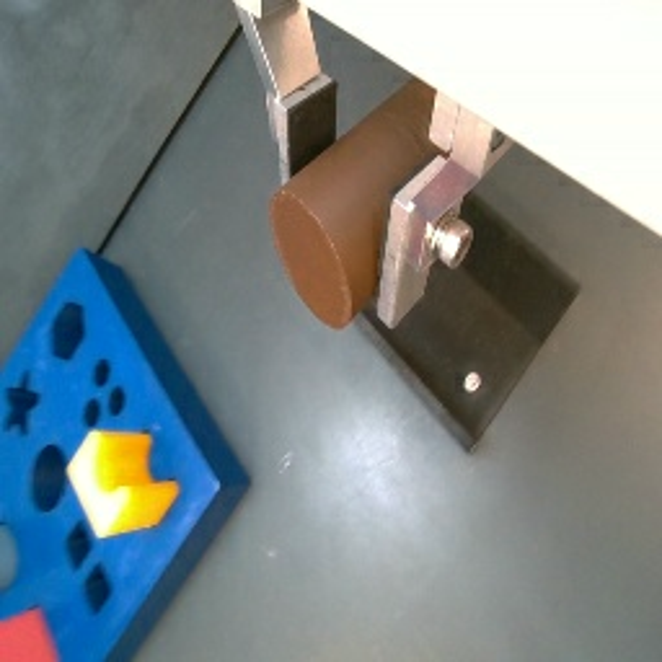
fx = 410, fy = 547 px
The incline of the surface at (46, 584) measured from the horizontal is 1 degree.
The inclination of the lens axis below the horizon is 69 degrees.
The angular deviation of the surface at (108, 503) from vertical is 86 degrees.
